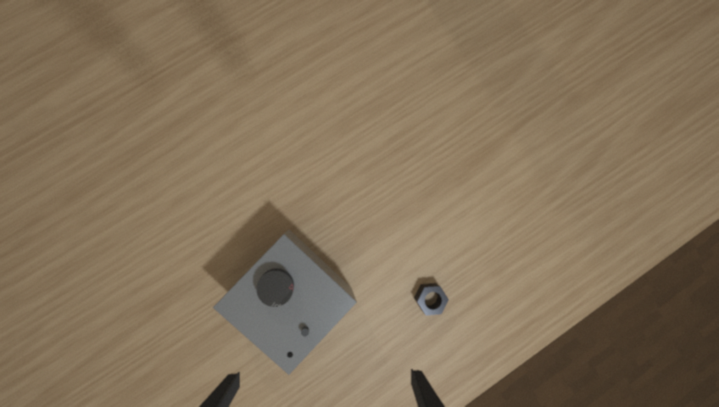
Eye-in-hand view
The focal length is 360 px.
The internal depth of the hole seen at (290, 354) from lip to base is 1.1 centimeters.
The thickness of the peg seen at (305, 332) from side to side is 0.8 centimeters.
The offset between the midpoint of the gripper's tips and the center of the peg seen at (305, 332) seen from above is 6.3 centimeters.
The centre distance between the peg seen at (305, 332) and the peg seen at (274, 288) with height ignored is 5.2 centimeters.
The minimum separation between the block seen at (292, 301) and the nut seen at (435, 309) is 7.5 centimeters.
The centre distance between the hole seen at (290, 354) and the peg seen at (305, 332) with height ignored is 2.8 centimeters.
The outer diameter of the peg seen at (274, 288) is 3.4 centimeters.
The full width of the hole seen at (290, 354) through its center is 0.6 centimeters.
